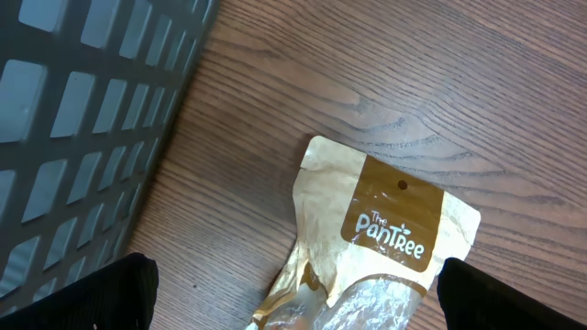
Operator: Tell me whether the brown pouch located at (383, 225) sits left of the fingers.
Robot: no
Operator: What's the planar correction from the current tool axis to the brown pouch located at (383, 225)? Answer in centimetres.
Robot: The in-plane displacement from the gripper axis to the brown pouch located at (383, 225) amounts to 6.4 cm right and 5.8 cm down.
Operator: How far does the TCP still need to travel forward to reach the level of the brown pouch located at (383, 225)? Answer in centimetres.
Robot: The approach-axis offset between the TCP and the brown pouch located at (383, 225) is 9.9 cm.
